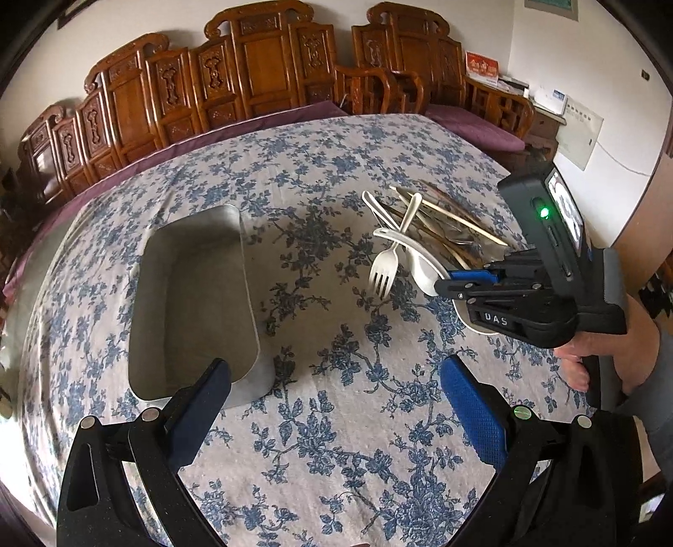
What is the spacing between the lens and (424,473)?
155mm

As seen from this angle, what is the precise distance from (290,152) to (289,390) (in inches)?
17.26

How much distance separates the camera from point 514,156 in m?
0.875

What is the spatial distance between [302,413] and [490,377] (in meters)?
0.171

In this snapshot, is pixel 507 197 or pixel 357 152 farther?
pixel 357 152

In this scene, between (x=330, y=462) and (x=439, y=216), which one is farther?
(x=439, y=216)

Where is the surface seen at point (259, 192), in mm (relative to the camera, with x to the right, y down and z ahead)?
(-120, -146, 373)

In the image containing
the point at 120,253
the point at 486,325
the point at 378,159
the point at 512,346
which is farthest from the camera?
the point at 378,159

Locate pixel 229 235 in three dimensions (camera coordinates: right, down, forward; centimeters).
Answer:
(-13.2, -6.3, 29.7)

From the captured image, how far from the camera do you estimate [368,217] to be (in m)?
0.328

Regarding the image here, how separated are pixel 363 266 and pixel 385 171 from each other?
220 millimetres

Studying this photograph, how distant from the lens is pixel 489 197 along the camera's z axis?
365mm

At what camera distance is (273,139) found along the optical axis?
513 mm

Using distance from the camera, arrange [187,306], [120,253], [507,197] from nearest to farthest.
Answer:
[507,197] → [187,306] → [120,253]

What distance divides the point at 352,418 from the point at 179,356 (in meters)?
0.176

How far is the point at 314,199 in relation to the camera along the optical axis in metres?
0.356

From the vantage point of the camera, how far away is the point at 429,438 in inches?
6.78

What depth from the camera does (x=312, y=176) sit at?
39.7 cm

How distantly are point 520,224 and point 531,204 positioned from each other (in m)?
0.015

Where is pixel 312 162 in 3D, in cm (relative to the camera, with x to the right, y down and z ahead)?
(-4.3, -22.3, 42.7)

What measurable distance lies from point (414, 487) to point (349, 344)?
138 mm

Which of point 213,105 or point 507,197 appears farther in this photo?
point 213,105

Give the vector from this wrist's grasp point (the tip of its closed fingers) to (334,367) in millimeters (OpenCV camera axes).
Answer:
(-1, 34, 83)

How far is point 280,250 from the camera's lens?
0.297 m

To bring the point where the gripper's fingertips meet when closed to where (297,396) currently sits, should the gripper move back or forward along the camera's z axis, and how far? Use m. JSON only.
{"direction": "forward", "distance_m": 0.068}

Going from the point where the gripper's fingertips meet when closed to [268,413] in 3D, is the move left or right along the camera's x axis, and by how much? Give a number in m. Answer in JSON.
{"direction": "left", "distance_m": 0.055}

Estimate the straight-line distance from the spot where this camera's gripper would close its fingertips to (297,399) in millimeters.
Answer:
94
